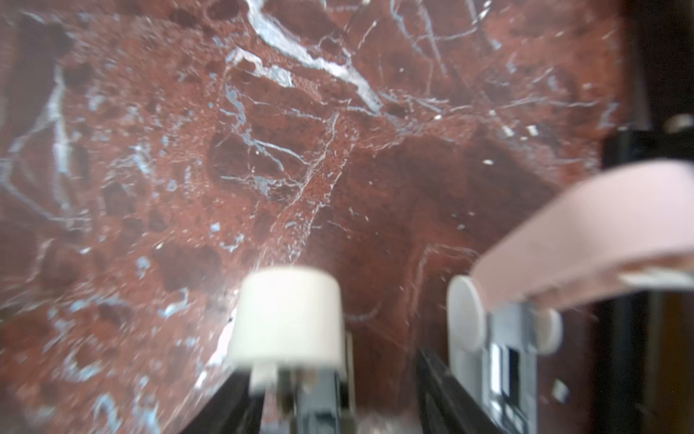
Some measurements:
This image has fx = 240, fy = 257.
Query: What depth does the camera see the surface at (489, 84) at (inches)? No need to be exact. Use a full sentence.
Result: The range from the camera to the surface at (489, 84) is 5 in.
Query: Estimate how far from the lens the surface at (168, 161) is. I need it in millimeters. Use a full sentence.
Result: The distance between the lens and the surface at (168, 161) is 121 mm.
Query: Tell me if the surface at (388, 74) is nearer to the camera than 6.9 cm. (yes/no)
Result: No
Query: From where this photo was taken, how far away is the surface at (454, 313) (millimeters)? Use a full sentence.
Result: From the viewpoint of this photo, the surface at (454, 313) is 101 mm away.
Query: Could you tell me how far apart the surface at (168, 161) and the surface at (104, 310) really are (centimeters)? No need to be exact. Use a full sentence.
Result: Between the surface at (168, 161) and the surface at (104, 310), the distance is 7 cm.
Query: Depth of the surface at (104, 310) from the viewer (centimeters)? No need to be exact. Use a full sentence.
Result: Looking through the camera, the surface at (104, 310) is about 11 cm away.
